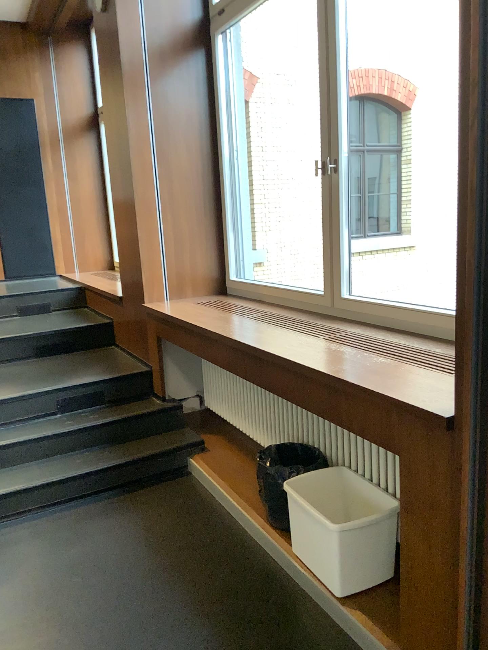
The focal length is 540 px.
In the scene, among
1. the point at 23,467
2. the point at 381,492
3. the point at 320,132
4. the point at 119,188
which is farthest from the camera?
the point at 119,188

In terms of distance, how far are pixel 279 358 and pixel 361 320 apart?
67cm

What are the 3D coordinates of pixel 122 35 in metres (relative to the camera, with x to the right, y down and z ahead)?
(-0.77, -1.80, 3.44)

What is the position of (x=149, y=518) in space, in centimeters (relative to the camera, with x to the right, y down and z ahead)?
(-48, 103, 279)

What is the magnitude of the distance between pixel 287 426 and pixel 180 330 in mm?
805

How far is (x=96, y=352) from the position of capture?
14.5 ft

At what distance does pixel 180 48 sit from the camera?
3.61 m

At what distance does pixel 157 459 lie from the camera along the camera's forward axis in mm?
3285

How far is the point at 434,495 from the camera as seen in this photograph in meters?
1.49

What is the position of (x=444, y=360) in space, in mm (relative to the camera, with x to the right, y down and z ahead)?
(704, 149, 1887)

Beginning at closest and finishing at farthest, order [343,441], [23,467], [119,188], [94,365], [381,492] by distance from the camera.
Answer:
[381,492], [343,441], [23,467], [119,188], [94,365]

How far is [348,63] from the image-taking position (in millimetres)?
3184

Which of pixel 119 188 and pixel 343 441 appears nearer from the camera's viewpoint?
pixel 343 441

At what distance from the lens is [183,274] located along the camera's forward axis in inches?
152

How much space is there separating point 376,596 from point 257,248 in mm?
2700

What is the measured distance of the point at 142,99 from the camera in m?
3.54

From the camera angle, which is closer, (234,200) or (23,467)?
(23,467)

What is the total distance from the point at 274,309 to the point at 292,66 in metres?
1.83

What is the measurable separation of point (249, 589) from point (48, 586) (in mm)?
863

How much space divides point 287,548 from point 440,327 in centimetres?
119

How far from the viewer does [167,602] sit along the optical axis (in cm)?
217

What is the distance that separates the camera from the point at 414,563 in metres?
1.60

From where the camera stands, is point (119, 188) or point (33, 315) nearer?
point (119, 188)
